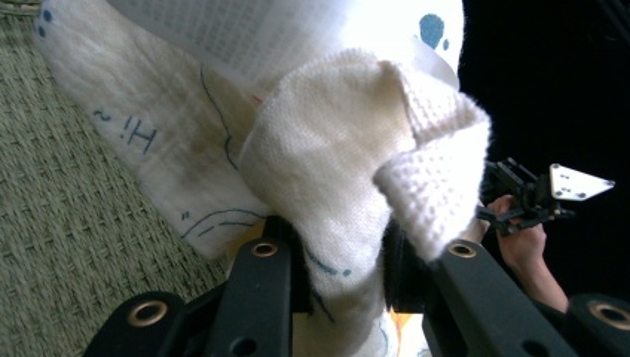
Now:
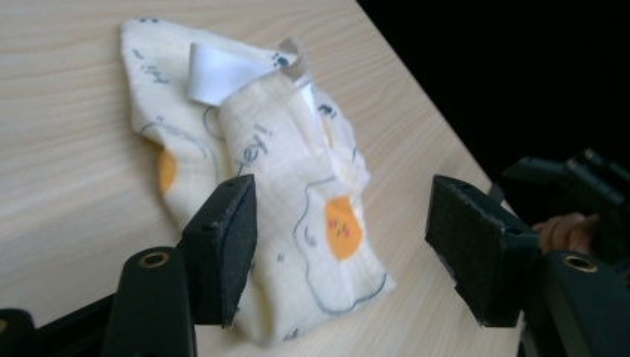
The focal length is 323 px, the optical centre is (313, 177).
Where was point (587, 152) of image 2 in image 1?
[509, 158]
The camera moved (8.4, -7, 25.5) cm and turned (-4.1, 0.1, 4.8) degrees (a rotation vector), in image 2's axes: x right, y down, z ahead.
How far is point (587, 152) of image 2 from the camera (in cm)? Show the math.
Same point in image 1: (509, 158)
Lens distortion: small
Corrected for the turn = (509, 158) rotated by (4.1, -0.1, -4.8) degrees = (507, 118)
Disparity in x = 507 − 587 = -80 px
Pixels from centre = 507 − 313 = 194 px
Depth = (focal length × move right − pixels from centre × move ahead) / disparity = (323 × 8.4 − 194 × 25.5) / (-80) = (2713.2 − 4947) / (-80) = -2233.8 / (-80) = 27.9 cm
